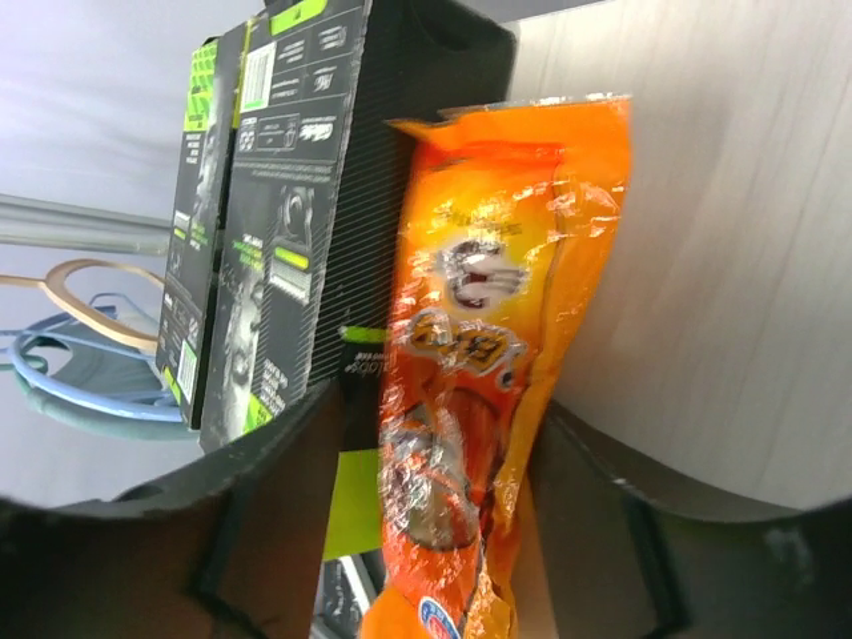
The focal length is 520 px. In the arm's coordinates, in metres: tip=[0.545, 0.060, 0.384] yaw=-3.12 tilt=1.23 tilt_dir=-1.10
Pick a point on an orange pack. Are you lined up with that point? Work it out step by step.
Orange pack: pixel (513, 203)
Where the gripper would land if lowered straight down: (425, 393)
Offset right in the picture ≈ 0.043 m
Offset up in the picture ≈ 0.041 m
Picture right, in the arm's axes = (cos(yaw), sin(yaw)) = (cos(-3.12), sin(-3.12)) = (-1.000, -0.022)
Picture up, in the arm's axes = (-sin(yaw), cos(yaw)) = (0.022, -1.000)
Move = offset right * picture right + offset up * picture up = 0.043 * (-1.000, -0.022) + 0.041 * (0.022, -1.000) = (-0.042, -0.042) m
New position = tip + move = (0.545, 0.060) + (-0.042, -0.042) = (0.503, 0.018) m
Distance to move = sqrt((-0.042)^2 + (-0.042)^2) = 0.059 m
Lined up (within 0.02 m)? 0.059 >= 0.02, so no
